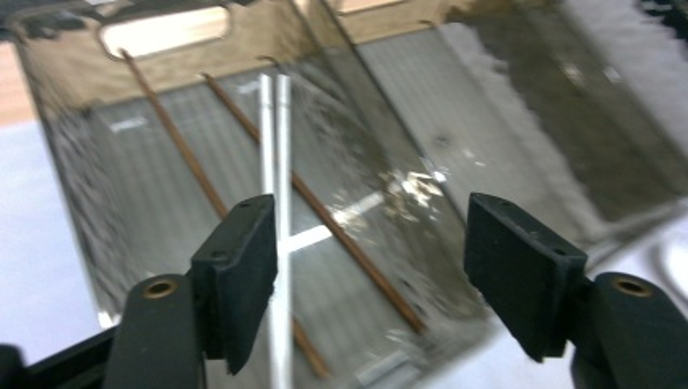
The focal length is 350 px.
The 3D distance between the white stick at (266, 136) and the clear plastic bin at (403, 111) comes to 12.1cm.
